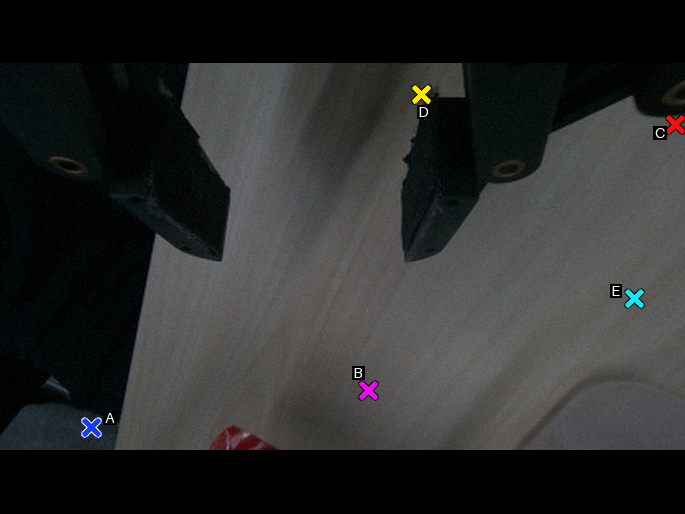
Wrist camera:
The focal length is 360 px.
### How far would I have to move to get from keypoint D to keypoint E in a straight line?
around 4.4 inches

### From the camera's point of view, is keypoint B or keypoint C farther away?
keypoint B

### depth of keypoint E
around 5.3 inches

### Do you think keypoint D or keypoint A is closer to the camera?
keypoint D

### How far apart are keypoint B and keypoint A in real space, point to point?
around 57.0 inches

